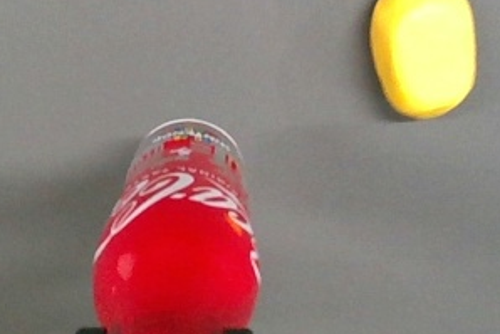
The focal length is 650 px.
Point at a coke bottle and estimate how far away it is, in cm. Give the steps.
Location: (175, 259)
Opposite edges: (98, 314), (251, 316)
Apparent span = √((251 − 98)² + (316 − 314)²) = 153 px
Actual span ≈ 4.0 cm
Distance from the camera = focal length × actual span / apparent span = 650 × 4.0 / 153 = 17.0 cm
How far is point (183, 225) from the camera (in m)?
0.179
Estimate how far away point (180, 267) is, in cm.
16.6
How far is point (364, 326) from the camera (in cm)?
43.2
